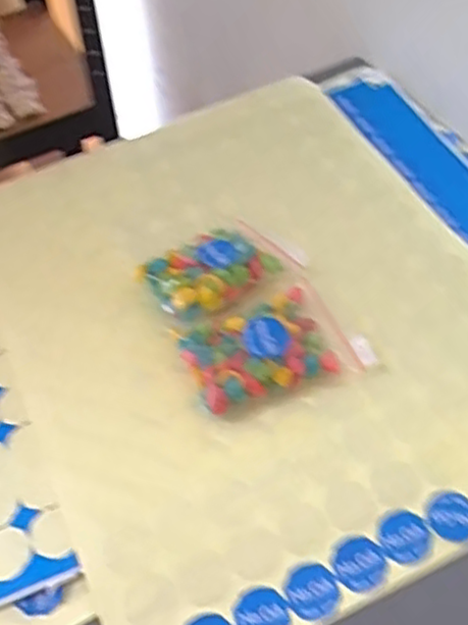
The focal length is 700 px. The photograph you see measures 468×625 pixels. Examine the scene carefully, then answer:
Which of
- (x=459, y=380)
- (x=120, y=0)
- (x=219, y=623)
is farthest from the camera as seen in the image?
(x=120, y=0)

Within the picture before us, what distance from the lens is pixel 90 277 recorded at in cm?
49.3

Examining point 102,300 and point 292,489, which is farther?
point 102,300

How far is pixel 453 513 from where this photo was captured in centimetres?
38.5

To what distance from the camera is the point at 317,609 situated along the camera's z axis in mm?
357

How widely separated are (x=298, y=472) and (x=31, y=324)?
8.14 inches

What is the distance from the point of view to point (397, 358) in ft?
1.458

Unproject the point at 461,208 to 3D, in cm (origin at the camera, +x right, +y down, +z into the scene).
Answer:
(17.3, -7.9, 53.5)

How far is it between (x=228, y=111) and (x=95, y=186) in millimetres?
141

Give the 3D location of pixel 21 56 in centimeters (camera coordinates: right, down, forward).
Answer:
(-32.0, -38.6, 106.0)

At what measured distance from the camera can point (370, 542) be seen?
37.7cm

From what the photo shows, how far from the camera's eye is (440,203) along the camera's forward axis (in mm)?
537

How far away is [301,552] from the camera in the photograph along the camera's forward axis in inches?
14.73

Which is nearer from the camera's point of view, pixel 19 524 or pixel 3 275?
pixel 19 524

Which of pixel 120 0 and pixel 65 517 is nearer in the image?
pixel 65 517

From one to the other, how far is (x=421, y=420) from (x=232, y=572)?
144 millimetres

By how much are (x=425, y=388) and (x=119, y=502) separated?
0.197 meters

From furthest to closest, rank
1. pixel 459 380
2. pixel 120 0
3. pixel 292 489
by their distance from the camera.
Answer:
pixel 120 0, pixel 459 380, pixel 292 489

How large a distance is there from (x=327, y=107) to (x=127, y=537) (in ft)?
1.298

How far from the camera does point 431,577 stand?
36.6cm

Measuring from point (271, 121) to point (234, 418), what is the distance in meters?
0.281

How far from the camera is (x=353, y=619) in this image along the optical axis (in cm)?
35.4

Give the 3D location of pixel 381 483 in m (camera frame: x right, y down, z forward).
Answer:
(0.084, 0.098, 0.395)
